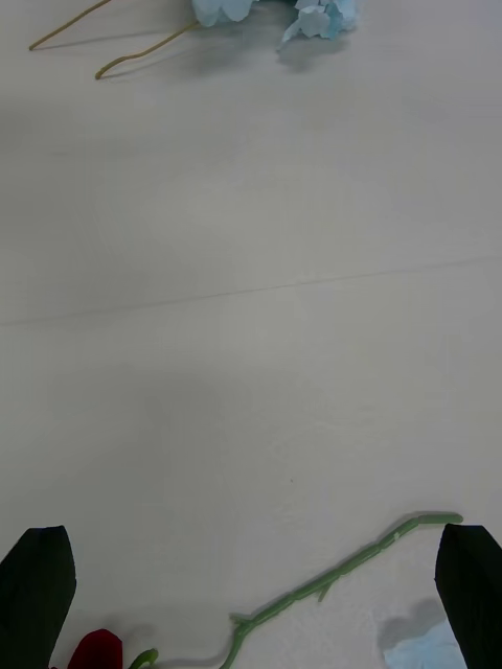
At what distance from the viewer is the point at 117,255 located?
0.363 meters

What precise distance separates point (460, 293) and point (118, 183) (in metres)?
0.326

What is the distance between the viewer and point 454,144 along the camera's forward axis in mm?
404

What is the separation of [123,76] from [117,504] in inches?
17.05

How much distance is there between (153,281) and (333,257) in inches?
6.19

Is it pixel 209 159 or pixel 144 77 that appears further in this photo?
pixel 144 77

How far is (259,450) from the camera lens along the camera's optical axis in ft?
0.991

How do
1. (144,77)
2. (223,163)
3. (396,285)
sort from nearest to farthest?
(396,285)
(223,163)
(144,77)

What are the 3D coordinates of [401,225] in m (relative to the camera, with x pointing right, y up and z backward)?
(0.141, 0.100, -0.371)

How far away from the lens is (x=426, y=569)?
273 millimetres

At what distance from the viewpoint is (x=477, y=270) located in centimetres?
35.3

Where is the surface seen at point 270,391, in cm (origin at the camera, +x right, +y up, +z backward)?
(1.9, -4.3, -31.8)

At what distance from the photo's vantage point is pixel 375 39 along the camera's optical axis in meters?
0.461

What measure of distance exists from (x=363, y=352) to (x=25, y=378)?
0.269m

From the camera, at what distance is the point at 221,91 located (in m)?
0.434

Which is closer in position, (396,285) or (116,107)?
(396,285)

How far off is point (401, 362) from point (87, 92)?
421 mm

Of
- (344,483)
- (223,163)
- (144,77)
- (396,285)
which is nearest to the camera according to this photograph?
(344,483)

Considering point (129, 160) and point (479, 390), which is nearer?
point (479, 390)

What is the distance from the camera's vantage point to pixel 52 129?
417 mm

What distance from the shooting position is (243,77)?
44.0 cm

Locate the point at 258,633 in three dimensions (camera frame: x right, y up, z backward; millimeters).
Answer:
(9, -192, -261)

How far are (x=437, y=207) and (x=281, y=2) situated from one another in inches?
12.95
